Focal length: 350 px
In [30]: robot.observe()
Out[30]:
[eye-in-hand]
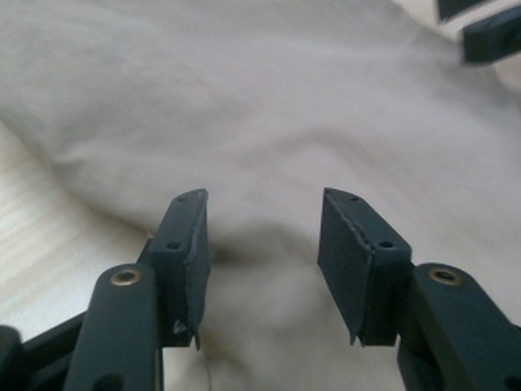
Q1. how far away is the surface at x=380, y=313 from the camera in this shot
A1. 0.077 meters

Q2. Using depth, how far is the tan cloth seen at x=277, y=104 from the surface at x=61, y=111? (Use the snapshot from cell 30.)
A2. 0.107 meters

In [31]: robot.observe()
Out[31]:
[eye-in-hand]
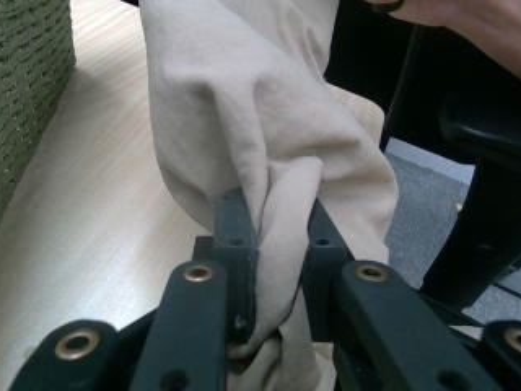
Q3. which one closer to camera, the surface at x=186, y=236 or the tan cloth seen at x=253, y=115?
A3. The tan cloth seen at x=253, y=115

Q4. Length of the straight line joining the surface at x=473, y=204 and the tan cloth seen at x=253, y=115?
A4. 0.363 meters

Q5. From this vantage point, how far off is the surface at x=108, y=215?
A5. 0.231 meters

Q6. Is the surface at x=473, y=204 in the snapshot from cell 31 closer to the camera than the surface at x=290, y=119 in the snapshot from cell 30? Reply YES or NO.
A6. NO

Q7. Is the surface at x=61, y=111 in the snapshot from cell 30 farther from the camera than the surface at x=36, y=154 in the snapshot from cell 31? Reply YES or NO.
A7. NO

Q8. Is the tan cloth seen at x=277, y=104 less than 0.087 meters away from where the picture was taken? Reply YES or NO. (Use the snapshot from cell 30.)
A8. NO

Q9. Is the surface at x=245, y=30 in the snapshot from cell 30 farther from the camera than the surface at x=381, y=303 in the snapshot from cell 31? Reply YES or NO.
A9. YES

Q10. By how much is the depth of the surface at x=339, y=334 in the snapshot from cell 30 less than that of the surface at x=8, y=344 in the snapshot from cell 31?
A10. 0.045 meters

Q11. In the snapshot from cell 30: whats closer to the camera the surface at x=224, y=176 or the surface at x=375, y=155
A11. The surface at x=224, y=176

